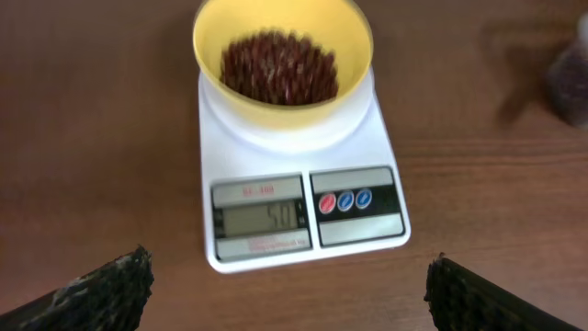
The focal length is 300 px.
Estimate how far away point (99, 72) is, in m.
0.271
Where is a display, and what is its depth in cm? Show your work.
Pixel: (268, 217)
Edges: (223, 223), (296, 213)
Apparent size = sqrt((296 - 223)^2 + (223 - 213)^2) = 74 px
Actual size ≈ 5.3 cm
Distance from the camera = focal length * actual size / apparent size = 300 * 5.3 / 74 = 21.5 cm
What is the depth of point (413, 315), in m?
0.220
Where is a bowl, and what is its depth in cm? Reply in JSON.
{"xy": [327, 19], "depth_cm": 23.4}
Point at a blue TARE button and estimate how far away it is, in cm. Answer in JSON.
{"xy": [345, 198], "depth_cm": 22.9}
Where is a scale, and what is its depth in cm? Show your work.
Pixel: (303, 197)
Edges: (202, 174), (395, 161)
Apparent size = sqrt((395 - 202)^2 + (174 - 161)^2) = 193 px
Actual size ≈ 15.2 cm
Distance from the camera = focal length * actual size / apparent size = 300 * 15.2 / 193 = 23.6 cm
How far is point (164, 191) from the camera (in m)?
0.234
